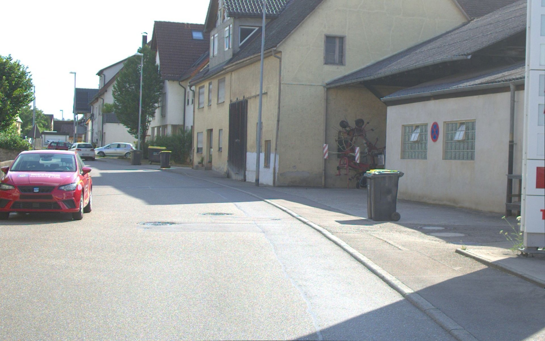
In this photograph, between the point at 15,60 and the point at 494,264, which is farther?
the point at 15,60

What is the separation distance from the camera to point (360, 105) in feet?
134

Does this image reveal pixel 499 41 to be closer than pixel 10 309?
No

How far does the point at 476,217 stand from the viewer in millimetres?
22529

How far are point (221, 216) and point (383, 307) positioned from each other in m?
13.2

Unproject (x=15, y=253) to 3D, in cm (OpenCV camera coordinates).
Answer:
(-368, 123, 1400)

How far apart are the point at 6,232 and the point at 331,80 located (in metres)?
24.7

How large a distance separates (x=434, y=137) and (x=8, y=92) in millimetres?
29033

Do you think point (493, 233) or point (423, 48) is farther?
point (423, 48)

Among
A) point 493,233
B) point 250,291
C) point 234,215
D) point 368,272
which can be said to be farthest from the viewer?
point 234,215

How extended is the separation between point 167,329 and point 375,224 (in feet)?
39.2

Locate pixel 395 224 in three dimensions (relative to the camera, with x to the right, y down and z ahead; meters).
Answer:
(2.55, 1.17, 19.95)

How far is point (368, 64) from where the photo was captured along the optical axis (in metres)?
41.0

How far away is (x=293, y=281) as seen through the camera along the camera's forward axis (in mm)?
11353

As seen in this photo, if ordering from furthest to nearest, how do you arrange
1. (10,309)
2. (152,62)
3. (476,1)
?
1. (152,62)
2. (476,1)
3. (10,309)

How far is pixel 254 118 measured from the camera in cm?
4603

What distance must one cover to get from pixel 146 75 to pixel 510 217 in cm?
5879

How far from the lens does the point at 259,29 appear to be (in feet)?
165

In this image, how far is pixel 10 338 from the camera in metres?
7.76

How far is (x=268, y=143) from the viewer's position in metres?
40.4

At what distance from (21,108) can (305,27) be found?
19062 mm

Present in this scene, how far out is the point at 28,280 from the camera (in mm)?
11227

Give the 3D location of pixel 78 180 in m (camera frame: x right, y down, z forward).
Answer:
(-3.93, 0.28, 19.92)
